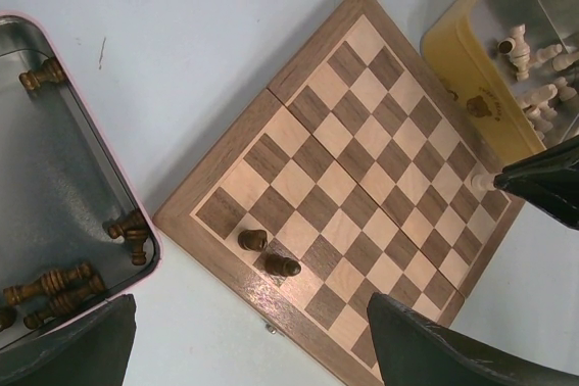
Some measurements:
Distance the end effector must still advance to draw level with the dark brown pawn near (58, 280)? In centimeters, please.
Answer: Estimated 7.7 cm.
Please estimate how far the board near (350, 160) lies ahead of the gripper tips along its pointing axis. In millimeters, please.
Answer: 200 mm along the approach axis.
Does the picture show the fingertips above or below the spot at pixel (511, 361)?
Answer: In the picture, the fingertips are above the spot at pixel (511, 361).
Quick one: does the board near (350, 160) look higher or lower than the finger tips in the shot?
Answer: The board near (350, 160) is higher in the shot.
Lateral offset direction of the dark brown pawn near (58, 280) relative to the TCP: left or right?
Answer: Should be left.
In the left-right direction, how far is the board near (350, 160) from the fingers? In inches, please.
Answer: For the board near (350, 160): 3.4 in to the right.
